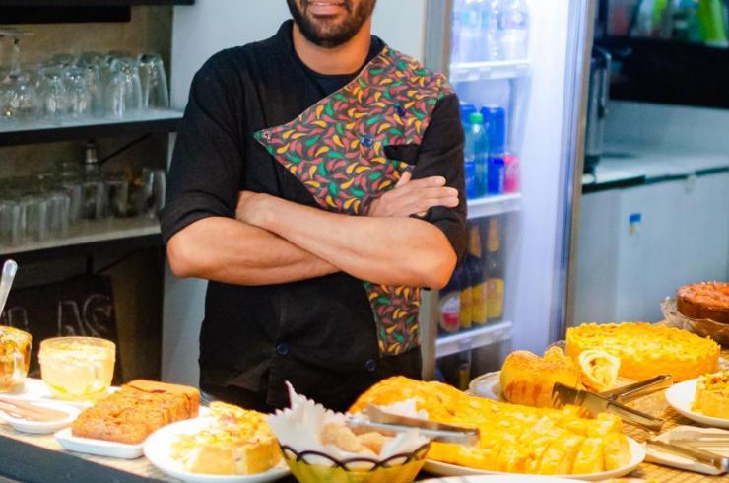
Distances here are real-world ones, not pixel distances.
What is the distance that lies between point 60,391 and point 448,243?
89cm

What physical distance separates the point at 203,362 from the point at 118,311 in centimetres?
216

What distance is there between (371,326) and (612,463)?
100cm

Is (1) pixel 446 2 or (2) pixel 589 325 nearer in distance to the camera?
(2) pixel 589 325

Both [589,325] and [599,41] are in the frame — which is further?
[599,41]

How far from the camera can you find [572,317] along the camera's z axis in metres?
5.55

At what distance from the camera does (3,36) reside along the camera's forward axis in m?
4.56

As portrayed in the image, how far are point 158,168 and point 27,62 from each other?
65 centimetres

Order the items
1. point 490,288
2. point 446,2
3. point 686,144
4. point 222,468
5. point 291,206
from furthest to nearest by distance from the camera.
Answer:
point 686,144
point 490,288
point 446,2
point 291,206
point 222,468

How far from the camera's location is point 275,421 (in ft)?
7.21

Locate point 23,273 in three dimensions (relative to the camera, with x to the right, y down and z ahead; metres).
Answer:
(-1.11, 0.10, 5.03)

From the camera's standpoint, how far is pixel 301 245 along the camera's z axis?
3.10m

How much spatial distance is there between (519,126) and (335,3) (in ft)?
6.84

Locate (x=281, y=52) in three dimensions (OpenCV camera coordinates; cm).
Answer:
(-18, -41, 330)

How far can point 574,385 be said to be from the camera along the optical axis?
2722 mm

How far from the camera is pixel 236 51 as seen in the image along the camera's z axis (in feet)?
10.8

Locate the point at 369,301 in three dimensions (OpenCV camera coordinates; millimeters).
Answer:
(11, 125, 3243)

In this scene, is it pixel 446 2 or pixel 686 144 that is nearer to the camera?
pixel 446 2

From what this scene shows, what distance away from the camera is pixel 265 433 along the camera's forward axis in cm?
232

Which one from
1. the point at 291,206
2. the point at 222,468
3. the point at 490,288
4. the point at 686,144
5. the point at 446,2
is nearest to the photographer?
the point at 222,468

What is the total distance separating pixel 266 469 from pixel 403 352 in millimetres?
1074

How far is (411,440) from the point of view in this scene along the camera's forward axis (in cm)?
221

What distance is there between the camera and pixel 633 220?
6.40 meters
